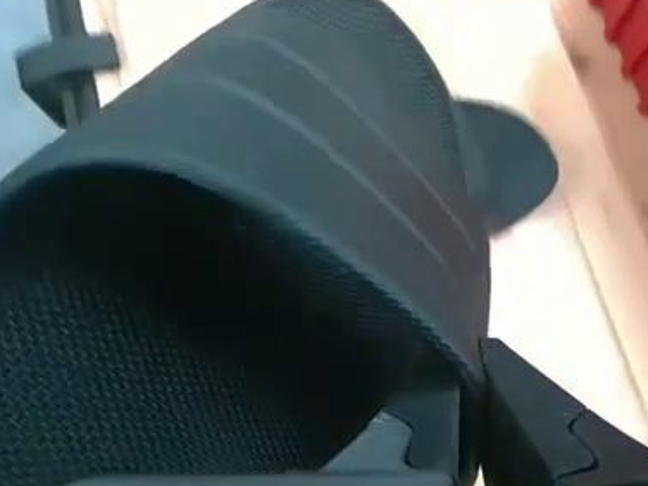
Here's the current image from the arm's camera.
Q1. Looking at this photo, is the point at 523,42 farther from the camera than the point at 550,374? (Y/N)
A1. Y

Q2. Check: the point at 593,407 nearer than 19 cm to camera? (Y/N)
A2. N

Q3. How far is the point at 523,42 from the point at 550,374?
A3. about 23.9 cm

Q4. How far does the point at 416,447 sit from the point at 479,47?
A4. about 38.6 cm

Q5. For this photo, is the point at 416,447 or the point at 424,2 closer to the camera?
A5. the point at 416,447

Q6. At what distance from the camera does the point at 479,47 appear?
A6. about 39.5 cm

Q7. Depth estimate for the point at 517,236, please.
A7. about 35.0 cm

